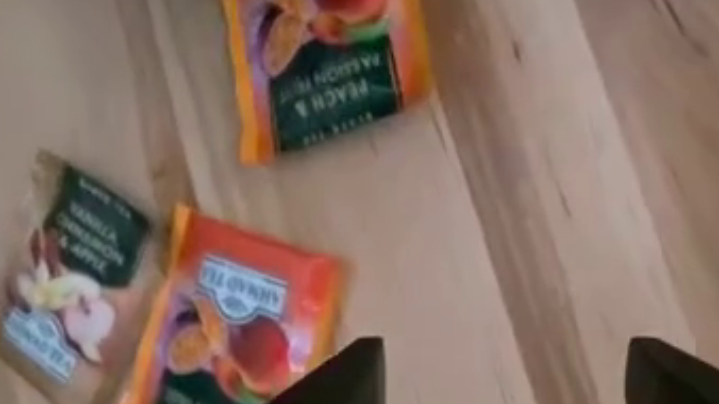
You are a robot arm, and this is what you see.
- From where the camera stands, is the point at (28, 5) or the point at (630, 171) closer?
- The point at (630, 171)
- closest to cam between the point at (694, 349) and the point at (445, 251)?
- The point at (694, 349)
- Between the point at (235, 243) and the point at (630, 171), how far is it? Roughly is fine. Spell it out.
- One hundred nineteen millimetres
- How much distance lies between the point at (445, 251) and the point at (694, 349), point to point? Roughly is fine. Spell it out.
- Seventy-one millimetres
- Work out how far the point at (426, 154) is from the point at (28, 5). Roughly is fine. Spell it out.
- One hundred sixty-seven millimetres
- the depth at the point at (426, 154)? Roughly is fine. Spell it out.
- One hundred ninety-eight millimetres
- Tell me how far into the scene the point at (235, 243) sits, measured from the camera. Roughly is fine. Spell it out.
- Two hundred eighteen millimetres
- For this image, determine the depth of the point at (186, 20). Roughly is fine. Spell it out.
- Two hundred forty millimetres
